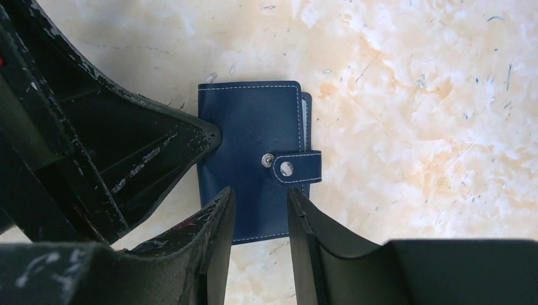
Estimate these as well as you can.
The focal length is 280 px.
Distance from the jaw tips to the silver snap @ (286,168) along the approach axis? 3.1 centimetres
Find the left/right offset of the silver snap @ (286,168) relative to the tips of the gripper. 1.6 centimetres right
How far off is the blue wallet from the hand's fingertips? 3.8 centimetres
